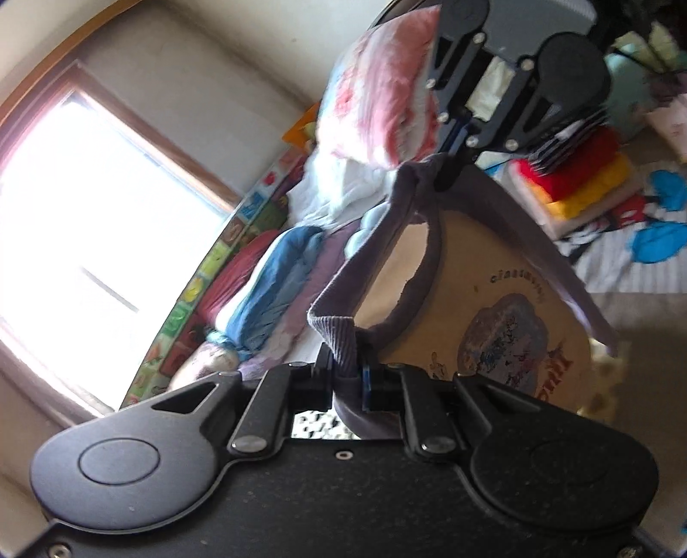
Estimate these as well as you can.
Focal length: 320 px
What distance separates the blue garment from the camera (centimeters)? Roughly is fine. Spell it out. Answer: one hundred sixteen centimetres
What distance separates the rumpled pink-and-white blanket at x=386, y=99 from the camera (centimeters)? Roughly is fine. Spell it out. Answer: eighty centimetres
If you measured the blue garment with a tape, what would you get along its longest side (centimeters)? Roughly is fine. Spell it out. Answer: fifty-six centimetres
